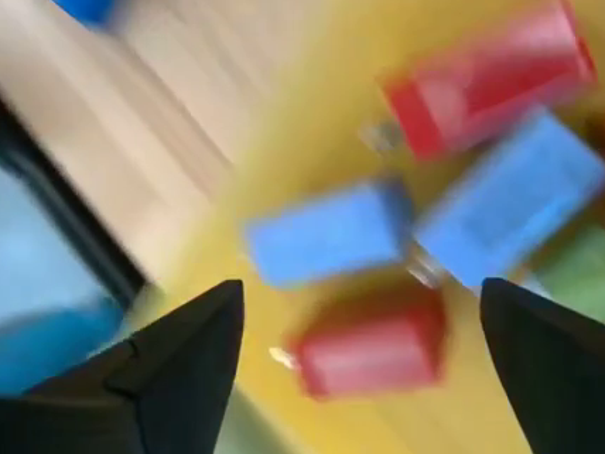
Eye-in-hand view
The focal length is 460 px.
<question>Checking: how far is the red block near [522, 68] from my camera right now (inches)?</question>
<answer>Approximately 5.1 inches</answer>
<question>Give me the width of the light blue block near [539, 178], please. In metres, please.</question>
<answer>Approximately 0.030 metres</answer>
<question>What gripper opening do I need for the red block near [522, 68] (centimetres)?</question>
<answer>Approximately 2.6 centimetres</answer>
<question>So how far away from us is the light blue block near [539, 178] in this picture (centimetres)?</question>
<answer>Approximately 13.5 centimetres</answer>
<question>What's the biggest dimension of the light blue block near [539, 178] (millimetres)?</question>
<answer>Approximately 55 millimetres</answer>
